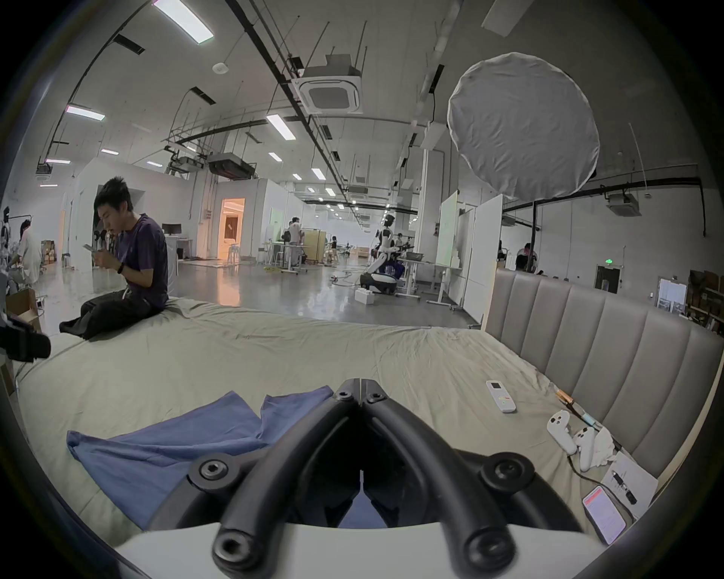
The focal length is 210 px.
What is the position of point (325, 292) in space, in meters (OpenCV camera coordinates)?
(-0.667, 0.051, 3.805)

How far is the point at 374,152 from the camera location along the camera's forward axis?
629.7cm

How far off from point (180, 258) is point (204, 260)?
877 millimetres

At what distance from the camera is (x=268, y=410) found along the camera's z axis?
15.31 inches

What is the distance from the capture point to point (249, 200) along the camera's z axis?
20.431 feet

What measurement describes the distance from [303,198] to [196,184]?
3995 millimetres

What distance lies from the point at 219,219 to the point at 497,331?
8.232 metres

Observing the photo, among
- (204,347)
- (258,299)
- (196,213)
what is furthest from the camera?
(196,213)

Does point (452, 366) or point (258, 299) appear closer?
point (452, 366)

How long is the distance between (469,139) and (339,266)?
5901 millimetres

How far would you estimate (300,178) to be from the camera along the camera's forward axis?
6796mm

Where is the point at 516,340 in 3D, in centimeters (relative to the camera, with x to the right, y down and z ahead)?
(66.1, 21.8, 75.3)

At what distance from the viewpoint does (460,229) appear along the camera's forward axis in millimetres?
3823

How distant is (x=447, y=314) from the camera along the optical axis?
10.411 feet

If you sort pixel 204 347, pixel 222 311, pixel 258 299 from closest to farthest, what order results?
pixel 204 347 → pixel 222 311 → pixel 258 299

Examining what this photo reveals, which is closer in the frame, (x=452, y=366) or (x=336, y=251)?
(x=452, y=366)

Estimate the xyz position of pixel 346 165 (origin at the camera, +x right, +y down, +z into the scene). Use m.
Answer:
(-0.567, -4.498, 6.891)

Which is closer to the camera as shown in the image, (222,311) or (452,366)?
(452,366)

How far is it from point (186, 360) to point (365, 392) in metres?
0.673

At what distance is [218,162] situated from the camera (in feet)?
16.021

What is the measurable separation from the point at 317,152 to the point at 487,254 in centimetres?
643.6

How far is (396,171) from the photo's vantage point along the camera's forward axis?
22.115ft

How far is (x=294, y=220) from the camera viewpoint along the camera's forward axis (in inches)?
242.64
